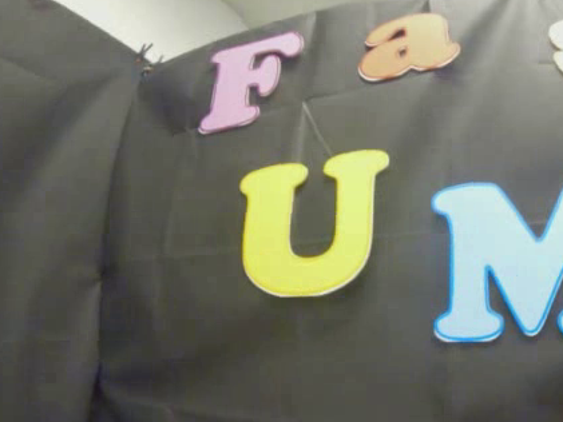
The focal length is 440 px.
1. How far does the camera sit from point (329, 64)? I need it in centimeters.
116.0 centimetres
2. Distance of point (173, 222) from the lens? I need it in centimeters.
118.3 centimetres
3. Compared with point (210, 55), is point (293, 10) closer to the camera?
No
4. Tell me how far into the scene point (225, 75) sits, measured from the camera. I need it in centimeters.
136.3 centimetres
5. depth from camera for point (234, 213)
I need it in centimeters.
108.4 centimetres
6. Not the pixel distance, the real one: how far is point (173, 222) from point (329, 64)? I need it in centimeters.
64.8 centimetres
7. Depth reading at point (387, 86)? I need it in centimeters.
102.7 centimetres
